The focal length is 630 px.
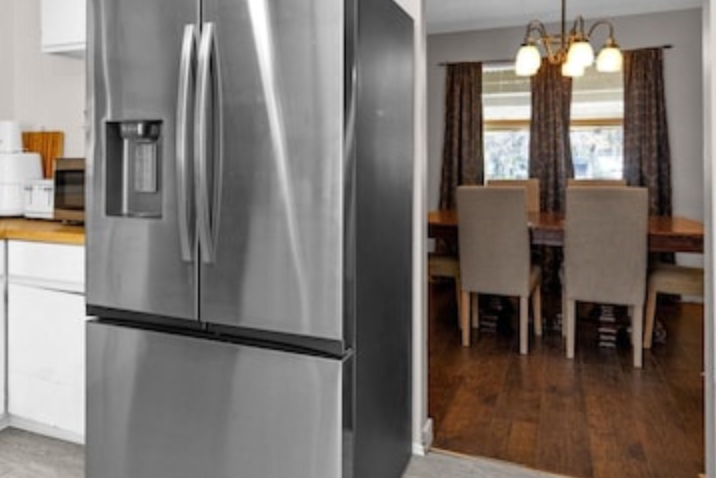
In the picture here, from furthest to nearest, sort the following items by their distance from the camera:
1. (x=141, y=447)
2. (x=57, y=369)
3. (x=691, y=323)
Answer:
(x=691, y=323), (x=57, y=369), (x=141, y=447)

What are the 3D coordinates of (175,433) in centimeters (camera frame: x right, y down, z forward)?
(-58, 60, 199)

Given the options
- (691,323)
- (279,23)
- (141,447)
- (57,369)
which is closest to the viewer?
(279,23)

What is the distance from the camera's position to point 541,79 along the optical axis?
20.6 ft

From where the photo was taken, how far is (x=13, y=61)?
10.8 feet

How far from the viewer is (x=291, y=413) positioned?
72.8 inches

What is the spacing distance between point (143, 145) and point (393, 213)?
2.91 ft

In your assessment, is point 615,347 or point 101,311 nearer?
point 101,311

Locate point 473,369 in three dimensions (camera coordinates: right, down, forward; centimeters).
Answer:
(63, 73, 388)

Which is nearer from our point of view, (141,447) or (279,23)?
(279,23)

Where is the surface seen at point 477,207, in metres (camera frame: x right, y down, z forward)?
(0.73, -0.22, 4.15)

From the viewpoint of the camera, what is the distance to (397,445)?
7.89ft

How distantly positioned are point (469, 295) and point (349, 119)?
2865 millimetres

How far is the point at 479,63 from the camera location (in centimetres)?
639

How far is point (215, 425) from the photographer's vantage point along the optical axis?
1932 mm

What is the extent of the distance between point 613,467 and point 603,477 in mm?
108

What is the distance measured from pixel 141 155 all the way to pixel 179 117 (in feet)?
0.83

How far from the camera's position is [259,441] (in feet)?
6.19

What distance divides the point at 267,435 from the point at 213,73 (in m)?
1.07

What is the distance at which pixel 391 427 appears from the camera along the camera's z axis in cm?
230

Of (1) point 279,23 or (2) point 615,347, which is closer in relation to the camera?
(1) point 279,23

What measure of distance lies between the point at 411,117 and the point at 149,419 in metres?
1.45

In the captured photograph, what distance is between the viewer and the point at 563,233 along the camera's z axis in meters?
4.29
